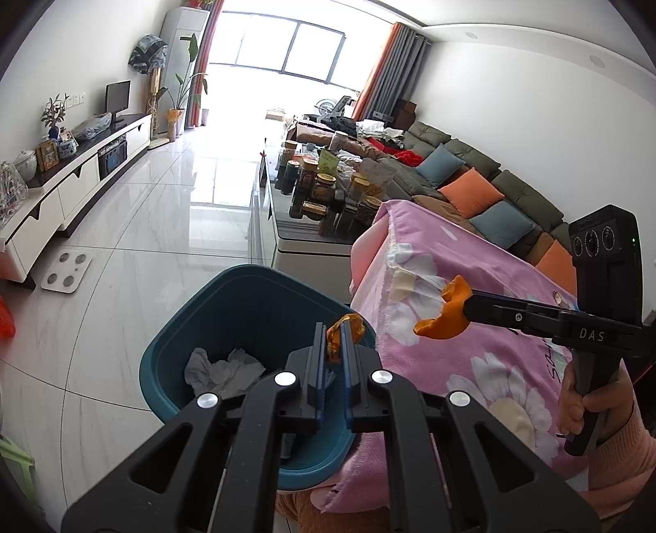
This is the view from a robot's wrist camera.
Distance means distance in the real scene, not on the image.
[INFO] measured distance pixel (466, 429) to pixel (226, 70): 5.000 meters.
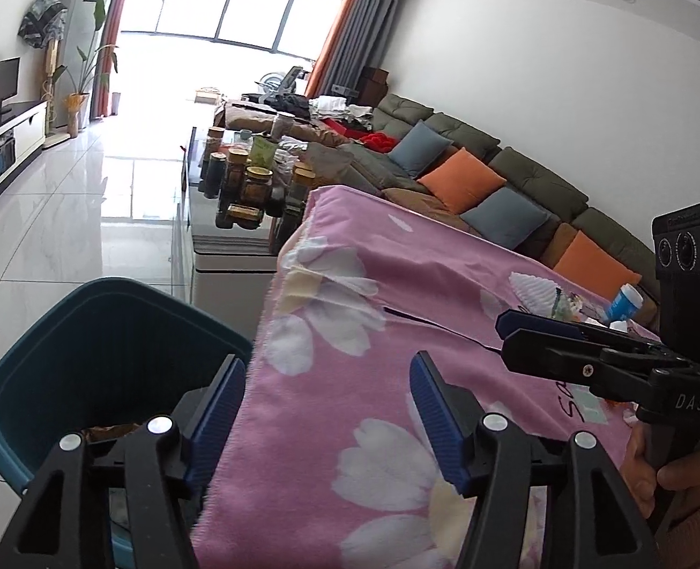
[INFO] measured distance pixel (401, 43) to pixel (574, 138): 2.399 meters.
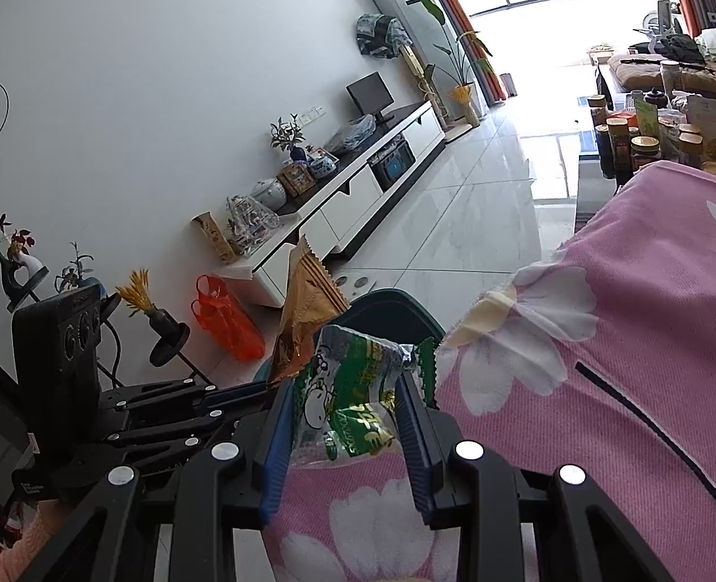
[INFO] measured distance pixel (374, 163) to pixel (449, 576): 2.097 meters.
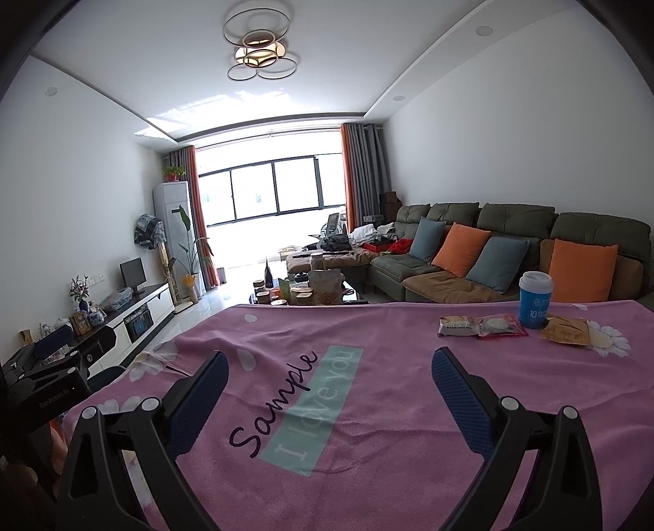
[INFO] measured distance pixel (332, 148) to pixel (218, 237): 2.780 meters.
